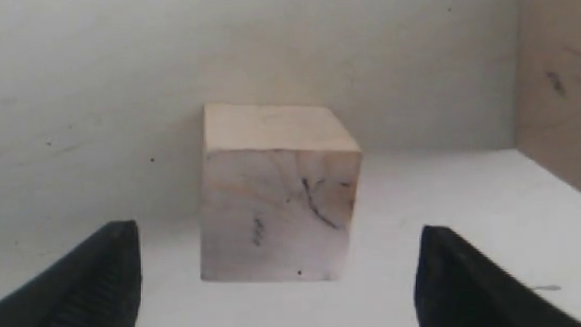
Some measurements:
<question>Estimate the sideways and vertical offset of the large pale wood cube at pixel (279, 174) from the gripper's line of sight. Measure in millimetres.</question>
<answer>2 to the left, then 13 up</answer>
<question>How far does the hand need to go straight ahead to be even with the large pale wood cube at pixel (279, 174)? Measure in millimetres. Number only.</question>
<answer>19</answer>
